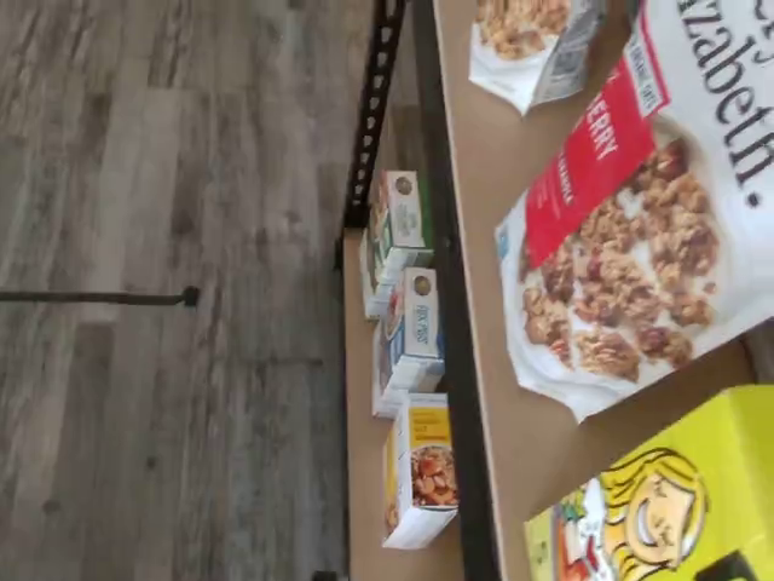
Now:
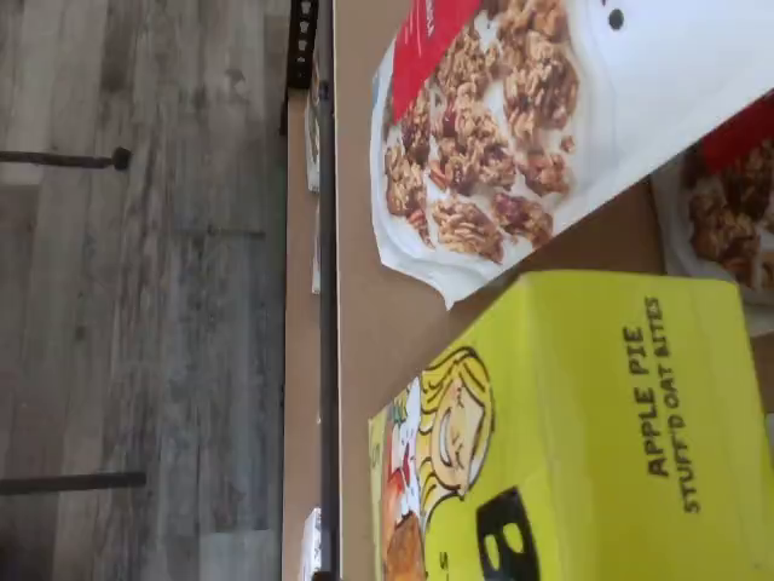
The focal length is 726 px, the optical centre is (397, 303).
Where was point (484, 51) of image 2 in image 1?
[629, 218]
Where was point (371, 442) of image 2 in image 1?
[532, 542]
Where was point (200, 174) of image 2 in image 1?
[262, 308]
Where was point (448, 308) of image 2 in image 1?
[578, 421]
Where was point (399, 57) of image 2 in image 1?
[533, 218]
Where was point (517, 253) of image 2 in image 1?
[654, 373]
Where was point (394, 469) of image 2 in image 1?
[573, 560]
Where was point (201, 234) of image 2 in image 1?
[264, 363]
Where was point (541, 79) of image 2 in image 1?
[684, 239]
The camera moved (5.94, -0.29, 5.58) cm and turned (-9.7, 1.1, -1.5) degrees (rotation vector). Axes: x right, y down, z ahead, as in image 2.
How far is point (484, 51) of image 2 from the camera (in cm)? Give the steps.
Same point in image 1: (629, 218)
Lens distortion: small
Corrected for the turn = (629, 218) rotated by (9.7, -1.1, 1.5) degrees = (625, 97)
Parallax in x = 625 - 484 = 141 px
Pixels from centre = 625 - 397 = 228 px
Depth = (focal length * move right - pixels from centre * move ahead) / parallax = (726 * 5.94 - 228 * 5.58) / 141 = (4312.44 - 1272.24) / 141 = 3040.2 / 141 = 21.6 cm
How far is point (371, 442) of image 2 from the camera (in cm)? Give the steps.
Same point in image 1: (532, 542)
Lens distortion: small
Corrected for the turn = (532, 542) rotated by (9.7, -1.1, 1.5) degrees = (508, 414)
Parallax in x = 508 - 371 = 137 px
Pixels from centre = 508 - 397 = 111 px
Depth = (focal length * move right - pixels from centre * move ahead) / parallax = (726 * 5.94 - 111 * 5.58) / 137 = (4312.44 - 619.38) / 137 = 3693.06 / 137 = 27.0 cm
